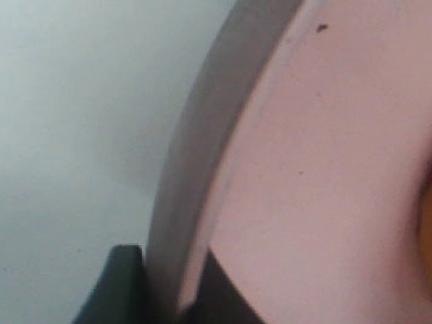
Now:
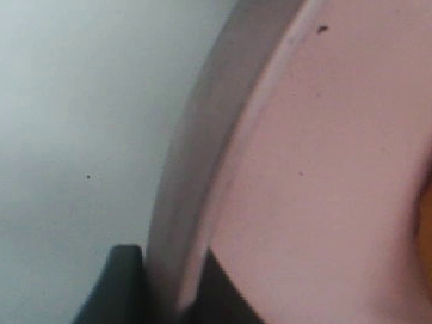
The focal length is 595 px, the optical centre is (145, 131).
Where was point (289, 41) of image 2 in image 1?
moved
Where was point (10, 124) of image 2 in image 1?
[177, 91]
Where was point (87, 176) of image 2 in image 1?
hidden
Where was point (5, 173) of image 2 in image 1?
[165, 133]
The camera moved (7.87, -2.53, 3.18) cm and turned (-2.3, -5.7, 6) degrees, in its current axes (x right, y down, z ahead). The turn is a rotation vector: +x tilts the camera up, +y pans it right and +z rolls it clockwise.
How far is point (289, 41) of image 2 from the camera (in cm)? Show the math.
In image 1: it moved, so can't triangulate
Depth by eye ≈ 7.9 cm
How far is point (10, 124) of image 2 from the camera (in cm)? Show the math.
In image 1: (177, 91)
Lens distortion: small
Without the rotation = (177, 91) rotated by (2.3, 5.7, -6) degrees = (231, 60)
Parallax in x = 231 − 10 = 221 px
Pixels from centre = 231 − 145 = 86 px
Depth = (focal length × move right − pixels from centre × move ahead) / parallax = (595 × 7.87 − 86 × 3.18) / 221 = (4682.65 − 273.48) / 221 = 4409.17 / 221 = 20.0 cm
